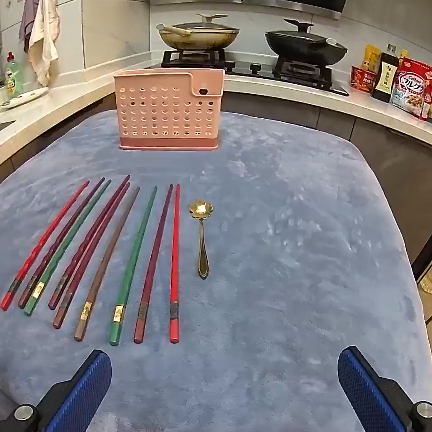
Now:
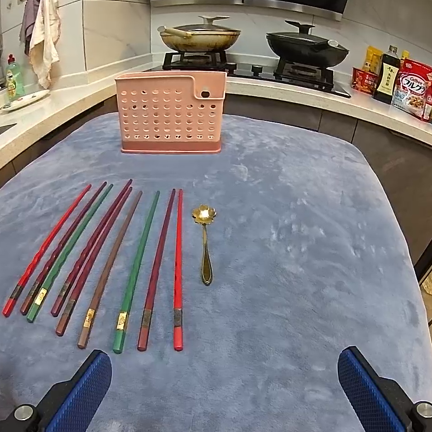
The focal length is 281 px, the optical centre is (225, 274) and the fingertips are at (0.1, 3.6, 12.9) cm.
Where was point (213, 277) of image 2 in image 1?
[209, 270]
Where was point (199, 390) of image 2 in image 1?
[194, 382]
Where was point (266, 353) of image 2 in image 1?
[261, 345]
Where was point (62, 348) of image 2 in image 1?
[58, 341]
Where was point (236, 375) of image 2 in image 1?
[230, 367]
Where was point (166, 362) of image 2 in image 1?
[161, 354]
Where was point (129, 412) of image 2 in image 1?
[124, 404]
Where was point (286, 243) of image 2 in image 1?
[282, 238]
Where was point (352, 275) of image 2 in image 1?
[348, 268]
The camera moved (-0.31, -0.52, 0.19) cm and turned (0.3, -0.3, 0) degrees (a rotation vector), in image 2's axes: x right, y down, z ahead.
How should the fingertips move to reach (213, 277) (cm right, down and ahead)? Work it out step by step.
Same point in image 1: (209, 270)
Lens distortion: small
With the camera's turn undone = (209, 270) rotated by (-0.3, 0.3, 0) degrees = (210, 271)
Shift in y = 271 - 277 = -6 px, too small to triangulate
Estimated depth ≈ 28.9 cm
Right of the camera = (x - centre x) * depth / focal length = (213 - 225) * 28.9 / 281 = -1.2 cm
Down from the camera = (y - centre y) * depth / focal length = (277 - 274) * 28.9 / 281 = 0.3 cm
Offset = (right, down, depth) - fingertips = (-1.2, 0.3, 28.9) - (0.1, 3.6, 12.9) = (-1.3, -3.3, 16.0) cm
Between the fingers? no
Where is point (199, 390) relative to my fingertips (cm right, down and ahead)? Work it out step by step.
Same point in image 1: (194, 382)
Lens distortion: small
With the camera's turn undone = (194, 382) rotated by (-0.3, 0.3, 0) degrees = (195, 384)
Shift in y = 384 - 390 = -6 px, too small to triangulate
Estimated depth ≈ 21.2 cm
Right of the camera ≈ -2.1 cm
Down from the camera ≈ 9.3 cm
Offset = (right, down, depth) - fingertips = (-2.1, 9.3, 21.2) - (0.1, 3.6, 12.9) = (-2.2, 5.7, 8.3) cm
Between the fingers? no
